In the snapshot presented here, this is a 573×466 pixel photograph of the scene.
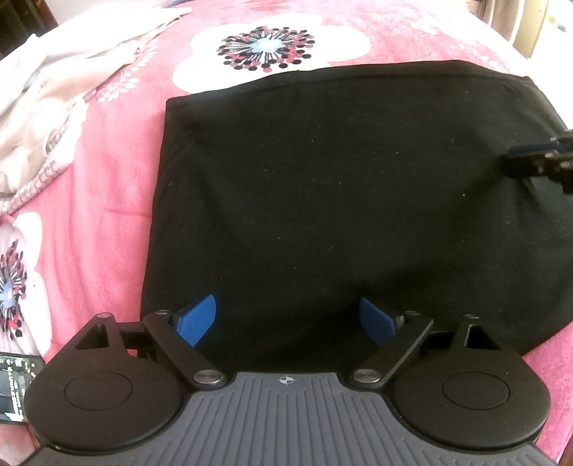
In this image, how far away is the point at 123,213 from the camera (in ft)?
0.628

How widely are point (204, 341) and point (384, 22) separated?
1.490 feet

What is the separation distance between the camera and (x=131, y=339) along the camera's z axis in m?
0.080

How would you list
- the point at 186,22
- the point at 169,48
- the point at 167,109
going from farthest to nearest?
1. the point at 186,22
2. the point at 169,48
3. the point at 167,109

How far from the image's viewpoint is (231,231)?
0.553 feet

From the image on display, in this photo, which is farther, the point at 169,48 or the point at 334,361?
the point at 169,48

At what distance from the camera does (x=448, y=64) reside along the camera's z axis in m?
0.208

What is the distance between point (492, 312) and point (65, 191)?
0.408 m

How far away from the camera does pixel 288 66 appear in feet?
0.831

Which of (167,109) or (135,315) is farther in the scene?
(167,109)

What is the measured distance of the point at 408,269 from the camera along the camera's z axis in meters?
0.146

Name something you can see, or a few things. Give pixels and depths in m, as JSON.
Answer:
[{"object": "pink floral bedspread", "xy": [118, 186], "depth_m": 0.205}, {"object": "black garment", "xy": [340, 186], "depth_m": 0.173}]

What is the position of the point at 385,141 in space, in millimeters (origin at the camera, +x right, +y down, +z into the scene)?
(76, -68, 185)

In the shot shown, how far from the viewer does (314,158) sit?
7.30 inches

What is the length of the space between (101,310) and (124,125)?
0.206m

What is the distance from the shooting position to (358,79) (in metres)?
0.219

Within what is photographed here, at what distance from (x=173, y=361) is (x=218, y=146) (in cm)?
17.5

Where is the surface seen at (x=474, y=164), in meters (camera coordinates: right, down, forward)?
(0.149, -0.052, 0.167)
